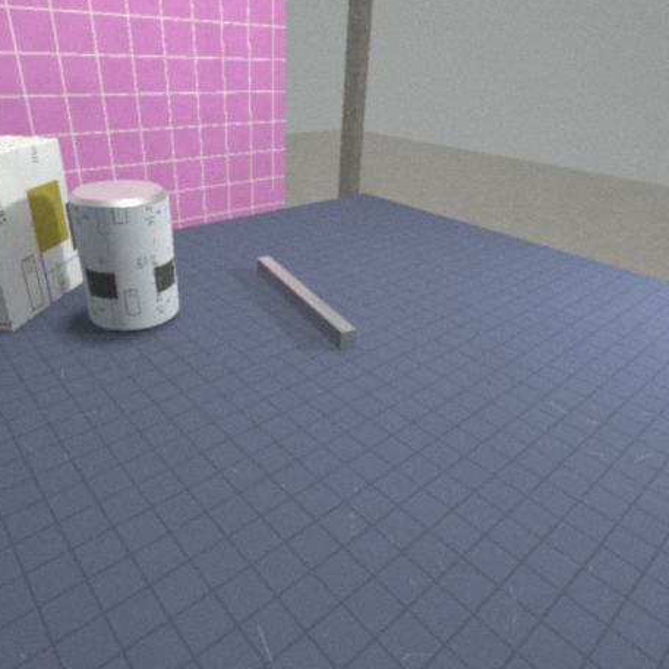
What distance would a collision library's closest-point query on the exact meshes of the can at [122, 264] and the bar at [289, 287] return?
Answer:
9.7 cm
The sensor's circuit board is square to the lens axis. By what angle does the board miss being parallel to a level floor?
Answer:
61 deg
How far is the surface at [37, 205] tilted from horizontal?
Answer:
90 deg
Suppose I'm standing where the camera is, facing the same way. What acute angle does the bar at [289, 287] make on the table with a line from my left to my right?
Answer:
61 deg
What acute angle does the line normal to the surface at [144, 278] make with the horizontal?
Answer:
0 deg
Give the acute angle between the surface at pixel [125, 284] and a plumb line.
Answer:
0 deg
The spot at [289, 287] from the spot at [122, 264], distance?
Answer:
15.1 cm
